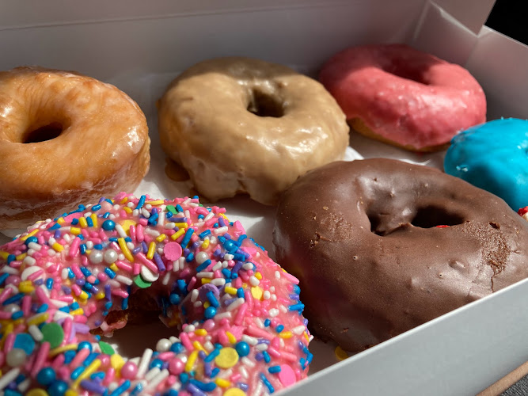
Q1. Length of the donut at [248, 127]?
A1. About 0.092 m, I think.

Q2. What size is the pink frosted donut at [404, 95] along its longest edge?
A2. 0.094 m or so.

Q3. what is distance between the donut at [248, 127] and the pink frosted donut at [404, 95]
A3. Around 0.099 m, point to point.

